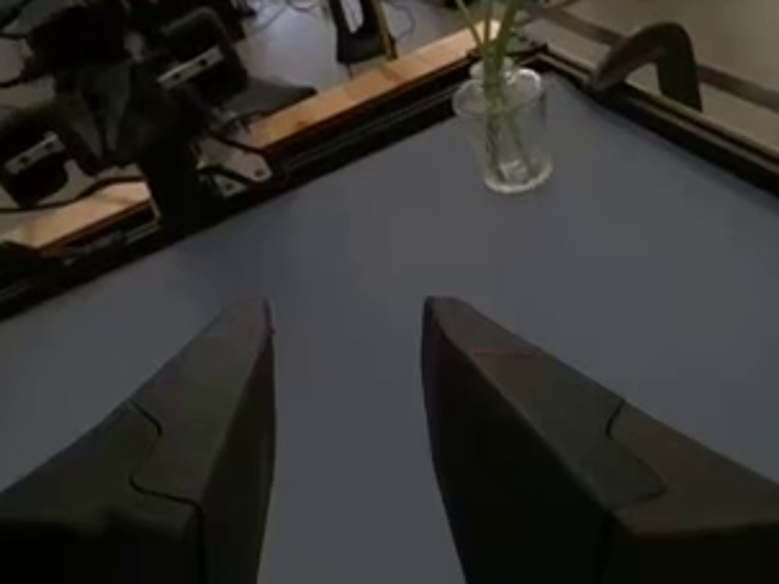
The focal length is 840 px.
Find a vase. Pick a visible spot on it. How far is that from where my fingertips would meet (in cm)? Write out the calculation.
Where the fingertips would meet: at (355, 329), depth ≈ 10.9 cm
Vase: at (500, 101), depth ≈ 63.1 cm
Ahead = object depth − fingertip depth = 63.1 − 10.9 = 52.2 cm
Right of the fingertips ≈ 16.0 cm
Down from the fingertips ≈ -8.3 cm
Distance = √(ahead² + right² + down²) = √(52.2² + 16.0² + (-8.3)²) = 55.2 cm
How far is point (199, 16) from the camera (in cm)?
56.4
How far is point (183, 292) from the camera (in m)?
0.694
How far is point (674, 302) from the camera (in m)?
0.503
